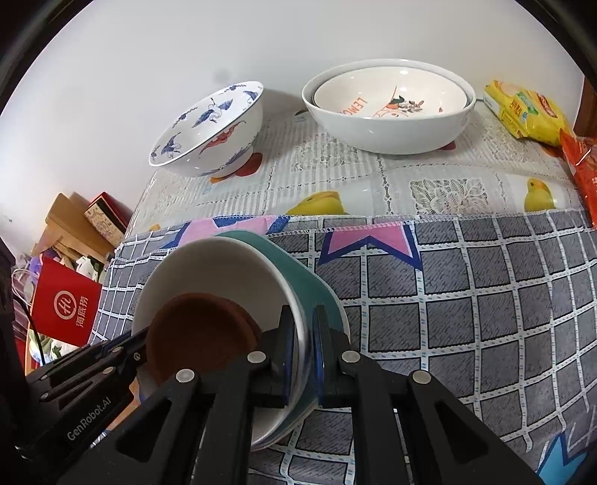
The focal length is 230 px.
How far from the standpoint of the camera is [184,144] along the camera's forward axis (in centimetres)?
29.9

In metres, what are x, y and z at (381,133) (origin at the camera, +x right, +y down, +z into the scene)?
(0.065, -0.102, 0.167)

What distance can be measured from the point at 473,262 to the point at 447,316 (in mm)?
49

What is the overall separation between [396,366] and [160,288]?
166 millimetres

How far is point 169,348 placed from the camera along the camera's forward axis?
11.3 centimetres

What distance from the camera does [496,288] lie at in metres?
0.13

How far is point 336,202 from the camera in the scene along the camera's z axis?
7.84 inches

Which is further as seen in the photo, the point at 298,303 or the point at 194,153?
the point at 194,153

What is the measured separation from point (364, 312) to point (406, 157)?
167mm

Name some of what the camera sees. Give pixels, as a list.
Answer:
- red bag (63,302)
- teal plate (310,284)

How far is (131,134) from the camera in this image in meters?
0.34

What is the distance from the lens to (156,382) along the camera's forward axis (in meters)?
0.10

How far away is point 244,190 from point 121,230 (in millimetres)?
577

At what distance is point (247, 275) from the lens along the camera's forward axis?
0.428ft

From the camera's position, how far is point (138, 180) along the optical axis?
458 mm

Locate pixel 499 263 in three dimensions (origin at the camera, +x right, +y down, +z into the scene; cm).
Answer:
(15.7, 0.8, 13.5)

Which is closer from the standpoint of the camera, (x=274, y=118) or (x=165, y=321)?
(x=165, y=321)

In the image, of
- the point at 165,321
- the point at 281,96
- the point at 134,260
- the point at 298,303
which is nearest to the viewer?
the point at 298,303
